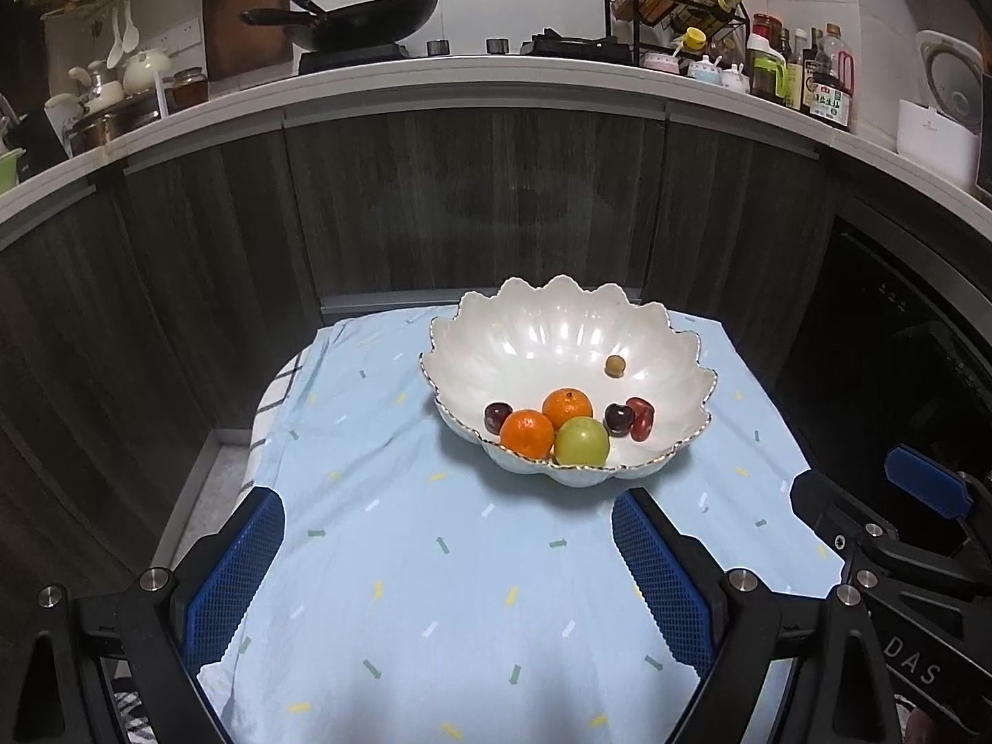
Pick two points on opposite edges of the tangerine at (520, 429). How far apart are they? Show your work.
True size ≈ 4.5 cm
Edges: (503, 422), (553, 442)
Size in the image = √((553 - 503)² + (442 - 422)²) = 54 px
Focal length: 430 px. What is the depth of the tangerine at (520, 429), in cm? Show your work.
Depth = focal length · true size / size in the image = 430 · 4.5 / 54 = 35.8 cm
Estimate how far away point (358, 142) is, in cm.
56.2
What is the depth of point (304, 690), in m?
0.22
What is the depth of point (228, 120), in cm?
52.0
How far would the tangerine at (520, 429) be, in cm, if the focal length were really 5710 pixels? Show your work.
Depth = focal length · true size / size in the image = 5710 · 4.5 / 54 = 475.8 cm
